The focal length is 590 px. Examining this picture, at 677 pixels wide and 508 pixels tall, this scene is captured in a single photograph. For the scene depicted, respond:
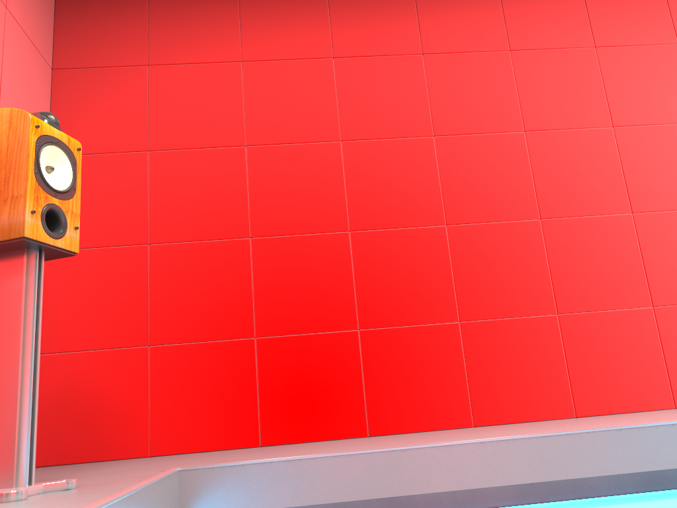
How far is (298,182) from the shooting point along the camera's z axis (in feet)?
9.93

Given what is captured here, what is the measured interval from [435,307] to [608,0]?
213cm

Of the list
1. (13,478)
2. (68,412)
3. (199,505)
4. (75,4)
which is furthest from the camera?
(75,4)

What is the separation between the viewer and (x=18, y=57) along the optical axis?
2.72 metres

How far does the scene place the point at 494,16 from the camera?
3.36 m

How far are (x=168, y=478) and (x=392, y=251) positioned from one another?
159cm

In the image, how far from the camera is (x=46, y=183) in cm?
162

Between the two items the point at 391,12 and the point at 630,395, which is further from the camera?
the point at 391,12

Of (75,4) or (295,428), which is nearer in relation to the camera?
(295,428)

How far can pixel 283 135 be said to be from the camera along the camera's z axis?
3.09 meters

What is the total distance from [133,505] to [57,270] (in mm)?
1773

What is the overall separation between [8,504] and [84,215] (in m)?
1.84

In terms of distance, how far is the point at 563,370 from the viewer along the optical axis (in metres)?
2.86

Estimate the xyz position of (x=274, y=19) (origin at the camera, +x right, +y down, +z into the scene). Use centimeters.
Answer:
(-36, -131, 327)

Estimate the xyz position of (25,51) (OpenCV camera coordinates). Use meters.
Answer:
(-1.49, -0.97, 2.79)

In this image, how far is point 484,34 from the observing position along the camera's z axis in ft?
10.9

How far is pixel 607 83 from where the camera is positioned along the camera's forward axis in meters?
3.29

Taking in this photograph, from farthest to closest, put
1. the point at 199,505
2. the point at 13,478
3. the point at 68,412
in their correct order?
the point at 68,412, the point at 199,505, the point at 13,478

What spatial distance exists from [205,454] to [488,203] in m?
1.84

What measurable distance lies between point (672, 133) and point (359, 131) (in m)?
1.73

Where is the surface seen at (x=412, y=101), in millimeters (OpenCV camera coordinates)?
(400, -828, 3184)

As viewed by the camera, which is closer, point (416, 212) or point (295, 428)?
point (295, 428)

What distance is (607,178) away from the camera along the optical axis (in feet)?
10.3
